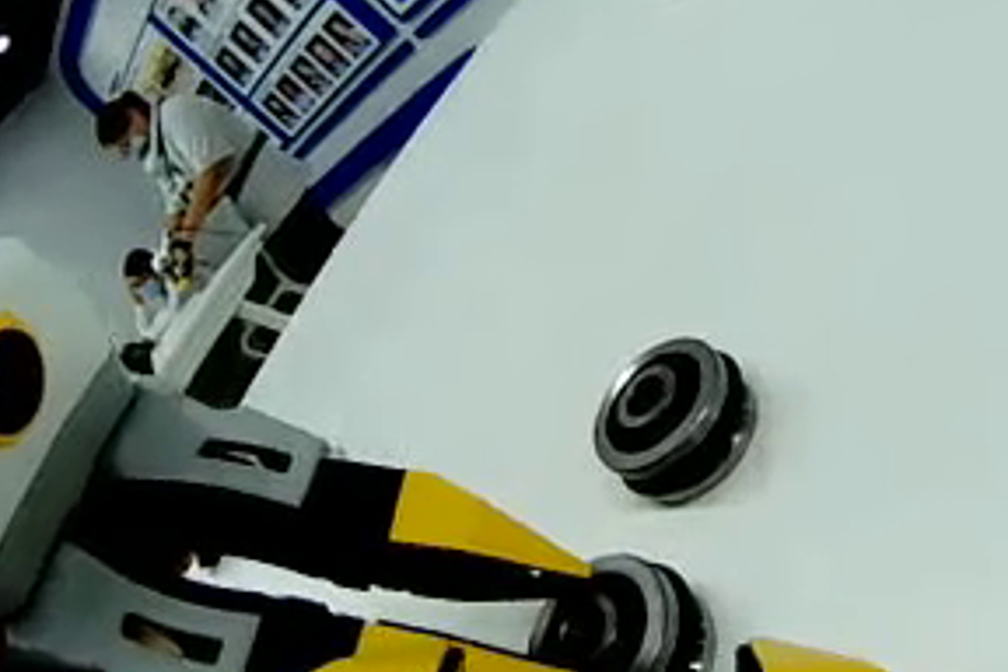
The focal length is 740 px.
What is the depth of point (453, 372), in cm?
34.7
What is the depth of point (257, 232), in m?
2.10
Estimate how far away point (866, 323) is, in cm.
18.5
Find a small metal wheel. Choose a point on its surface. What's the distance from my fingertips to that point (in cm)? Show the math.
Where the fingertips would meet: pixel (619, 639), depth ≈ 12.5 cm
Small metal wheel: pixel (673, 425), depth ≈ 18.4 cm
Forward = object depth - fingertip depth = 18.4 - 12.5 = 5.9 cm
Right of the fingertips ≈ 1.5 cm
Down from the fingertips ≈ -3.1 cm
Straight-line distance = sqrt(forward^2 + right^2 + down^2) = sqrt(5.9^2 + 1.5^2 + (-3.1)^2) = 6.8 cm
